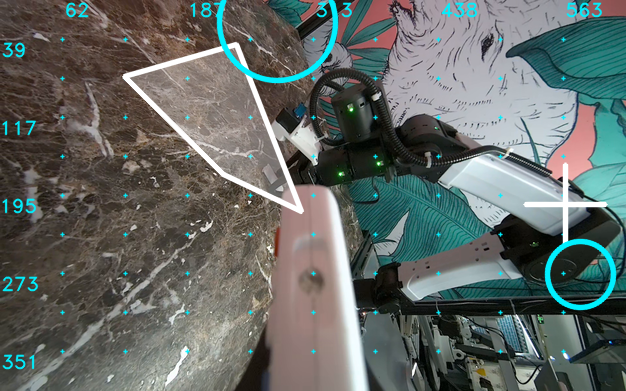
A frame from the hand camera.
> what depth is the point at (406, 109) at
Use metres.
~0.706 m
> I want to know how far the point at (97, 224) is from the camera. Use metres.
~0.196 m
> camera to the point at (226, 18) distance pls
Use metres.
~0.429 m
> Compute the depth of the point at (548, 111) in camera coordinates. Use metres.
~0.559 m
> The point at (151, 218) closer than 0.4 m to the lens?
yes
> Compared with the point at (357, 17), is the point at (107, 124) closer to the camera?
yes
